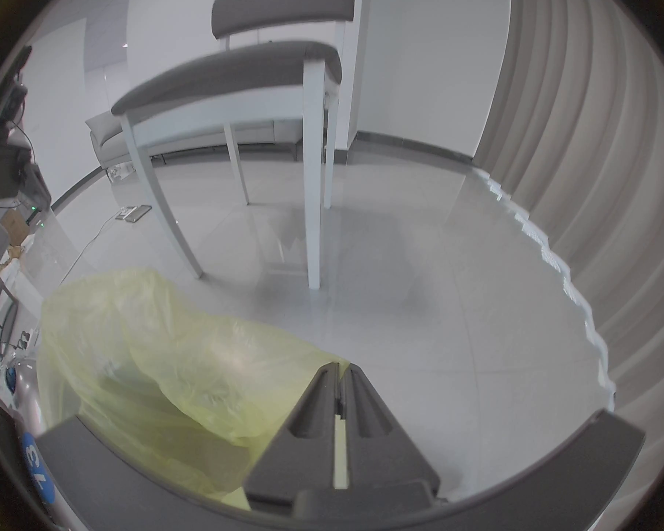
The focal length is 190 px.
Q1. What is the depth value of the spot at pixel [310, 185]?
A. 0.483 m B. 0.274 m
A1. B.

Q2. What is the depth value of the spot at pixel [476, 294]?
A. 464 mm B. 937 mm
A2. A.

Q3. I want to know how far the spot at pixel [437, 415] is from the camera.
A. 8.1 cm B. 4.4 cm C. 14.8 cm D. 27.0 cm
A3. D.

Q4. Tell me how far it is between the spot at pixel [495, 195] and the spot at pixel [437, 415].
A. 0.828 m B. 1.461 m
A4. B.

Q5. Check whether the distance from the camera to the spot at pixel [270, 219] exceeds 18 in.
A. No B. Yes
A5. B.

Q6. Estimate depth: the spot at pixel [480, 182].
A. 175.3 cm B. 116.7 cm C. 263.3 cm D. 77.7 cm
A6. B.

